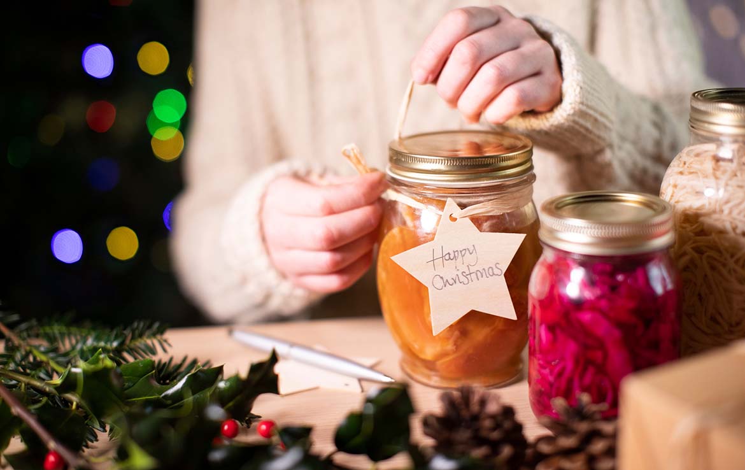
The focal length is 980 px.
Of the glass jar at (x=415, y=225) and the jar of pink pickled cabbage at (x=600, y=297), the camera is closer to the jar of pink pickled cabbage.
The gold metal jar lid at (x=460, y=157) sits 58.0cm from the camera.
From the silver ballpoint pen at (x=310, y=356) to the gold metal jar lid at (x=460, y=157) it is 17.5cm.
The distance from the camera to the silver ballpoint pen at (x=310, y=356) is 65.6cm.
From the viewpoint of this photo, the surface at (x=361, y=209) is 63.9cm away.
